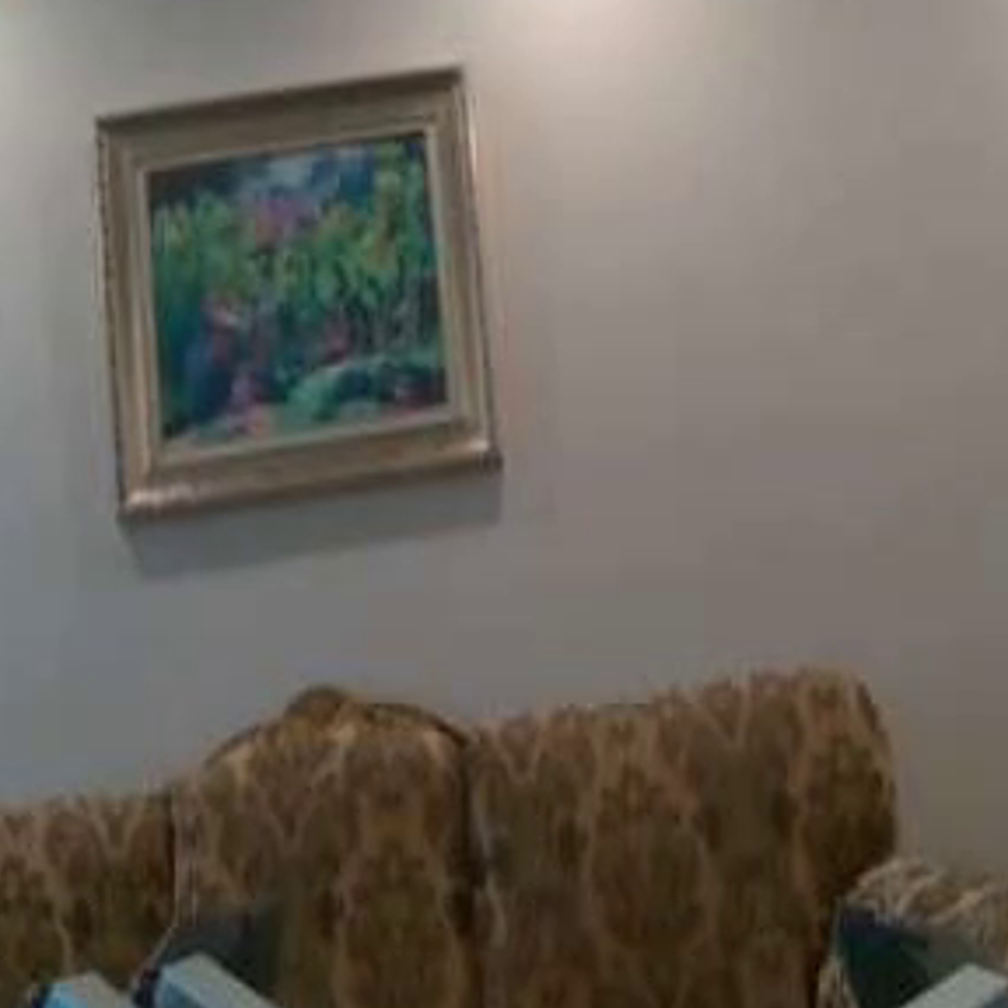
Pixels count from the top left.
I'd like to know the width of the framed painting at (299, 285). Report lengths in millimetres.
About 772 mm.
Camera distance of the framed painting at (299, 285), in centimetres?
Estimated at 237.5 cm.
